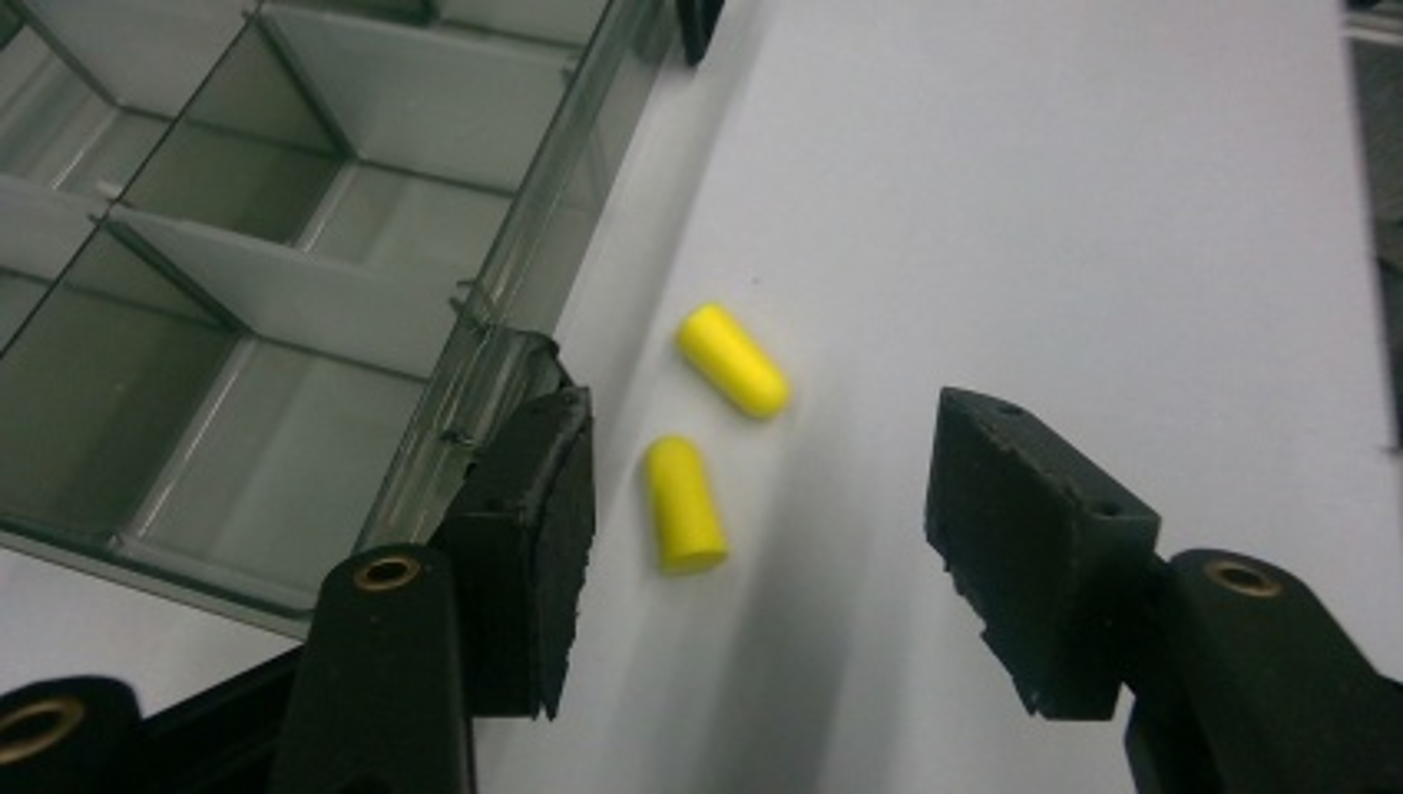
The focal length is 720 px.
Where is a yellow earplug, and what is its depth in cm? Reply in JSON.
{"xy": [719, 345], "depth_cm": 14.1}
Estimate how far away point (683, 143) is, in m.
0.175
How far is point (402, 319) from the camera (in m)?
0.123
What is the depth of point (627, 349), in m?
0.154
